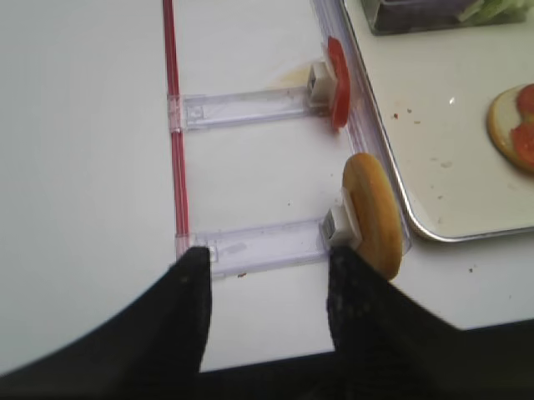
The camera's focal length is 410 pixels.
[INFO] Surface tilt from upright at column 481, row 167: 89°
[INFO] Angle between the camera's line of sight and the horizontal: 67°
